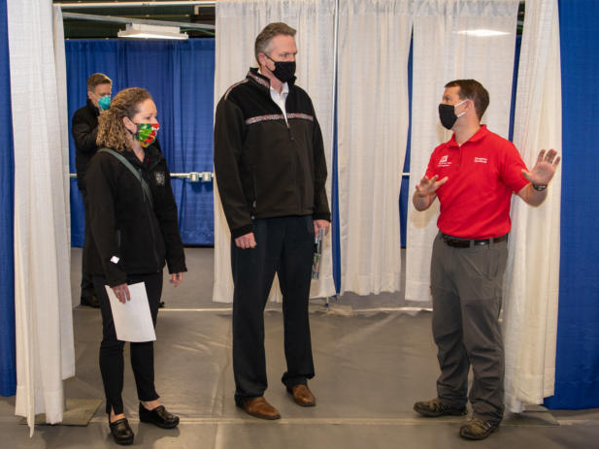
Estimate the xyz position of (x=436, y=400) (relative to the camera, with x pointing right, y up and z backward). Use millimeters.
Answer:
(675, -873, -2935)

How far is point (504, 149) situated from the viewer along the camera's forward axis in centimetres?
261

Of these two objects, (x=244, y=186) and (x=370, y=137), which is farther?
(x=370, y=137)

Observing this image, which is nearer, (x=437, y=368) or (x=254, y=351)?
(x=254, y=351)

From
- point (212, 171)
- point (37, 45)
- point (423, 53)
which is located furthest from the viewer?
point (212, 171)

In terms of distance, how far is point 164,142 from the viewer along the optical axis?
7877mm

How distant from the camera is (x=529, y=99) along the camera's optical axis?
2.78 metres

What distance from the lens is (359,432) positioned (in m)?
2.72

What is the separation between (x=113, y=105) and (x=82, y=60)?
5858mm

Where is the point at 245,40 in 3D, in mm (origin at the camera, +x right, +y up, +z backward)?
(-415, 1403, -4538)

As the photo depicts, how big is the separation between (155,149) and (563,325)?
2.14 metres

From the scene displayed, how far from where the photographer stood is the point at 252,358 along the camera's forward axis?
2919 millimetres

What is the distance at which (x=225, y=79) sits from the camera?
4.53m

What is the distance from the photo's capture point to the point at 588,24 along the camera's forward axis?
2855 millimetres

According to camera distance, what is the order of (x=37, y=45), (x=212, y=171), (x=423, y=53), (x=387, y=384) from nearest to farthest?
(x=37, y=45), (x=387, y=384), (x=423, y=53), (x=212, y=171)

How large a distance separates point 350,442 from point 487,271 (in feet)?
3.20

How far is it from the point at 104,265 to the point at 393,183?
2846 millimetres

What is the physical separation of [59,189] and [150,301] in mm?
674

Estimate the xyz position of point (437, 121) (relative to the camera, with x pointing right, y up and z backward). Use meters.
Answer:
(1.05, 0.79, -4.59)

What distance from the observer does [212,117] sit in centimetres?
784

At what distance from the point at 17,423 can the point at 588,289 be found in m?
2.83

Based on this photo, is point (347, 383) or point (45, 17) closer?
point (45, 17)

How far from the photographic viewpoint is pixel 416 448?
259cm
